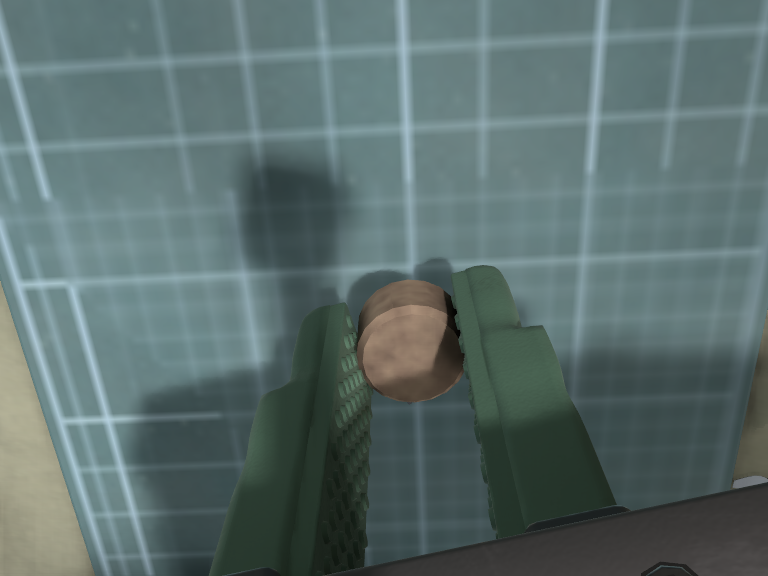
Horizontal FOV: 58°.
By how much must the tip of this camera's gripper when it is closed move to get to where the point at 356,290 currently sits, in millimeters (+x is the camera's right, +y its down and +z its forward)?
(-14, -8, 52)

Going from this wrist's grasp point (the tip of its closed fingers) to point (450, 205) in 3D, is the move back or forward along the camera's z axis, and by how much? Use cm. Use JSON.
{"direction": "forward", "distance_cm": 4.1}

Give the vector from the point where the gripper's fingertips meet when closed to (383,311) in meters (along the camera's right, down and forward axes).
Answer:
(-0.006, -0.004, -0.013)

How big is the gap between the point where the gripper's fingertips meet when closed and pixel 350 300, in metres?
0.056

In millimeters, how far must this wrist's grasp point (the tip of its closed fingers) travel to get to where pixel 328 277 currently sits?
56

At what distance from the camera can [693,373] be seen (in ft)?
0.709

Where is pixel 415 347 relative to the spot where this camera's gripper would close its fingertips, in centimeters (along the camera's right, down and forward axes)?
(0.1, 0.4, -1.2)

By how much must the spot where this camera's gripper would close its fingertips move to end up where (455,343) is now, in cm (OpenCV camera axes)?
(0.9, 0.3, -1.3)

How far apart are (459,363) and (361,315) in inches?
0.92

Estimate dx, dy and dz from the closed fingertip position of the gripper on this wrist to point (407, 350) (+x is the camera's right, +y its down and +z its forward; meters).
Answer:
(-0.001, 0.004, -0.012)

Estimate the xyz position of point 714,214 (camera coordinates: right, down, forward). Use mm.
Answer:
(91, -20, 194)

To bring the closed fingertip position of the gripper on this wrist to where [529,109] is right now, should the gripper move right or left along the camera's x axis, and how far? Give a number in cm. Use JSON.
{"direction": "right", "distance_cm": 3.2}

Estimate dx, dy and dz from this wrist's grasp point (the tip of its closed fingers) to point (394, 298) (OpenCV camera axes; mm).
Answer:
(-4, -6, -11)

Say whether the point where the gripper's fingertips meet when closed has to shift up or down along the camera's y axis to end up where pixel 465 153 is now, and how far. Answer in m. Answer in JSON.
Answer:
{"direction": "up", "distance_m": 0.044}

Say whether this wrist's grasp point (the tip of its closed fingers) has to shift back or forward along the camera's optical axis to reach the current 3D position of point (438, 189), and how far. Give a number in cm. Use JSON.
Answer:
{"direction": "forward", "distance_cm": 3.9}

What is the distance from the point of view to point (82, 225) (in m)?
0.197

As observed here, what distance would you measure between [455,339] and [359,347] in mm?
19

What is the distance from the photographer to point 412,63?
0.580 feet

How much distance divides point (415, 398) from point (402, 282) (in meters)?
0.024

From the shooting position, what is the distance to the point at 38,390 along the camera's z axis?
221mm
